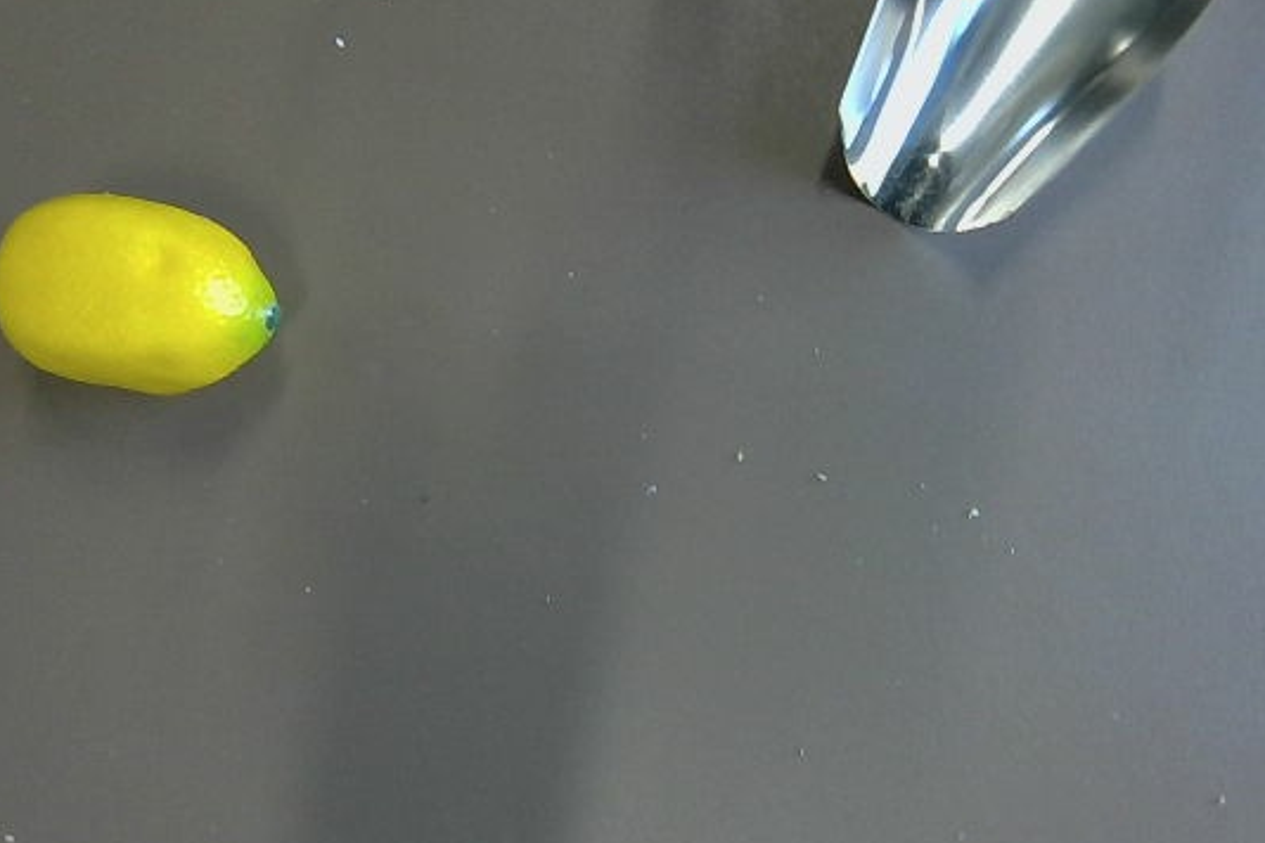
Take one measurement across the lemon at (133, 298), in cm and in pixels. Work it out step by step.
Real span: about 6.0 cm
Opposite edges: (119, 388), (150, 201)
Span in the image = sqrt((150 - 119)^2 + (388 - 201)^2) = 190 px
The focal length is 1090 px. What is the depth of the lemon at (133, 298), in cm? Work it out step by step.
Depth = focal length * real span / span in the image = 1090 * 6.0 / 190 = 34.4 cm
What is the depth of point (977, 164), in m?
0.365
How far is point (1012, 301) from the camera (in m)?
0.380
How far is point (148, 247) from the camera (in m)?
0.337
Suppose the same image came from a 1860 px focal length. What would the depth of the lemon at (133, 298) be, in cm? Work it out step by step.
Depth = focal length * real span / span in the image = 1860 * 6.0 / 190 = 58.7 cm
